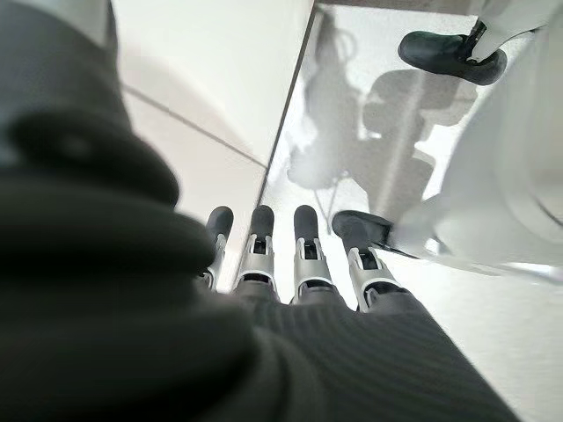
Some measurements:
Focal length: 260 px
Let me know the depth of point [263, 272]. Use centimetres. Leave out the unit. 9.4
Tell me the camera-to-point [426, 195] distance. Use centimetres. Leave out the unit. 49.5
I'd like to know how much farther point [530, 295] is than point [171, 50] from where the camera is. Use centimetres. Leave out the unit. 20.8
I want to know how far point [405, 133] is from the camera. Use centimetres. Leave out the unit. 50.8
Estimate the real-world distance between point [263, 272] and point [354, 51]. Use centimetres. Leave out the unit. 60.5
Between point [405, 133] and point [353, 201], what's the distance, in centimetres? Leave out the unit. 16.3
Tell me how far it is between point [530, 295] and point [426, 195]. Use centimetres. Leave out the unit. 23.4
